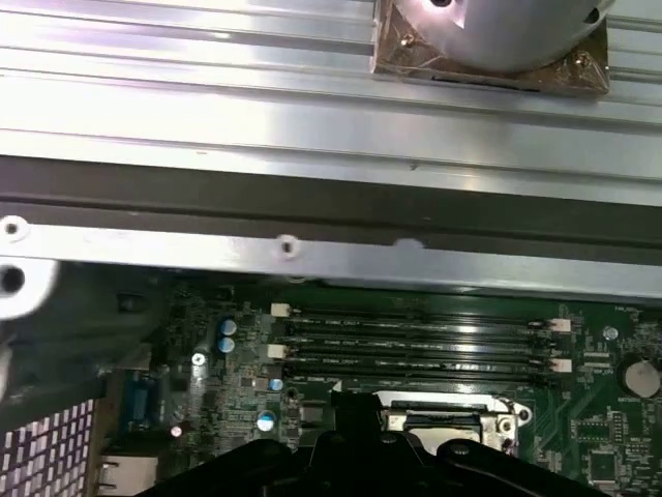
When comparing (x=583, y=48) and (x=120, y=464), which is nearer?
(x=120, y=464)

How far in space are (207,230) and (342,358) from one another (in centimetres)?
16.1

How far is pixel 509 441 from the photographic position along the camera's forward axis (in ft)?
0.71

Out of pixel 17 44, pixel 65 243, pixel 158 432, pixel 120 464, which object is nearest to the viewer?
pixel 65 243

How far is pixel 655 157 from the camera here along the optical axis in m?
0.28

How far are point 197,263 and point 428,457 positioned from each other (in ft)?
0.26

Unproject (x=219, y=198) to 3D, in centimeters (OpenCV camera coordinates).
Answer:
(-2.1, -1.1, 7.7)

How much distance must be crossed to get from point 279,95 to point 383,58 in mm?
72

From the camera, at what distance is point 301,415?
0.21 m

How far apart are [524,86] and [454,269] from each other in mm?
253

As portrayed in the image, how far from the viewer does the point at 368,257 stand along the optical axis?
0.08 m

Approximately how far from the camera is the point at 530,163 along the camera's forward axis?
274 millimetres

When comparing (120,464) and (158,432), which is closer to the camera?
(120,464)

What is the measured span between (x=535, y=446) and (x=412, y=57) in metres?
0.25

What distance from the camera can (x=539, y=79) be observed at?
272mm

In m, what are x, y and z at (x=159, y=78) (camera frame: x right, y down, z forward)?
(-0.106, -0.110, 0.253)

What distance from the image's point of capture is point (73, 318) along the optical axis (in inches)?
4.26

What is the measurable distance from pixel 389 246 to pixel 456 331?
166 mm

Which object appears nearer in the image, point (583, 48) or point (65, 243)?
point (65, 243)

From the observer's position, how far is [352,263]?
0.08 m

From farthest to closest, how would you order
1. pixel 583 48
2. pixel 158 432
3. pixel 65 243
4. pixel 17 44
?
pixel 583 48
pixel 17 44
pixel 158 432
pixel 65 243

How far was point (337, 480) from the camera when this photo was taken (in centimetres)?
9.5

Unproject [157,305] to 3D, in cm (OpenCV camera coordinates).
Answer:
(-7.1, 2.1, 16.9)
